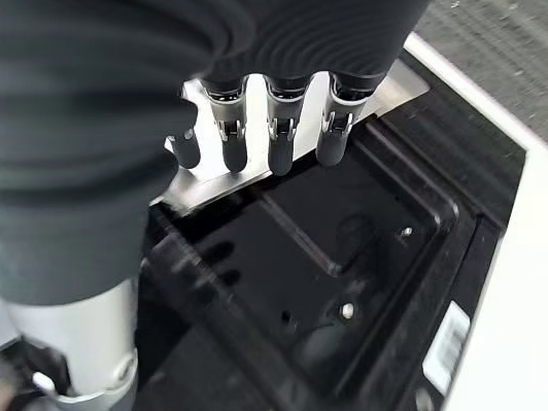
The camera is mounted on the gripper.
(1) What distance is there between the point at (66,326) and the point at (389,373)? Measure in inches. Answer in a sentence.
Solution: The distance from the point at (66,326) to the point at (389,373) is 6 in.
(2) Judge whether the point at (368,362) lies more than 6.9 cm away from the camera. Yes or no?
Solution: Yes
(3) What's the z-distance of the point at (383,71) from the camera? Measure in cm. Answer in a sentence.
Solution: Relative to the camera, the point at (383,71) sits at a depth of 9 cm.
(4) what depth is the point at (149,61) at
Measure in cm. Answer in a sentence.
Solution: Seen from the camera, the point at (149,61) lies at a depth of 5 cm.
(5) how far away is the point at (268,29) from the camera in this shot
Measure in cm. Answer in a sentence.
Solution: The camera is separated from the point at (268,29) by 7 cm.
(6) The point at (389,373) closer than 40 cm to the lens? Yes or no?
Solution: Yes
